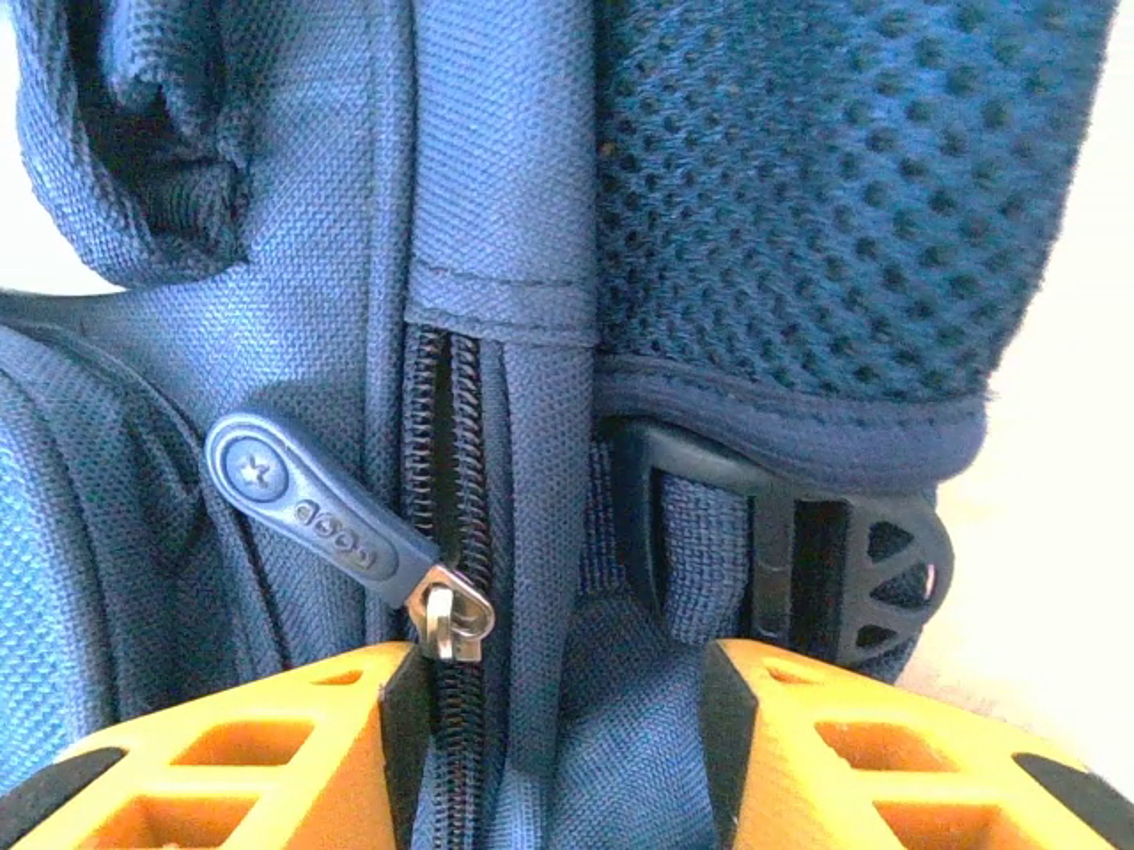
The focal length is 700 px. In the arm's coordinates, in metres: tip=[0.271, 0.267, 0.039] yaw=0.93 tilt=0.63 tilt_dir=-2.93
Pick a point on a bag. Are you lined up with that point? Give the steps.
Bag: pixel (640, 293)
Going straight down, the gripper lands at: (568, 672)
Offset right in the image ≈ 0.009 m
Offset up in the image ≈ 0.049 m
Image right, in the arm's axes = (cos(yaw), sin(yaw)) = (cos(0.93), sin(0.93)) = (0.598, 0.802)
Image up, in the arm's axes = (-sin(yaw), cos(yaw)) = (-0.802, 0.598)
Move = offset right * image right + offset up * image up = 0.009 * (0.598, 0.802) + 0.049 * (-0.802, 0.598) = (-0.034, 0.037) m
New position = tip + move = (0.271, 0.267) + (-0.034, 0.037) = (0.237, 0.304) m
Length of the move = sqrt((-0.034)^2 + 0.037^2) = 0.050 m
Lined up (within 0.02 m)? 0.050 >= 0.02, so no
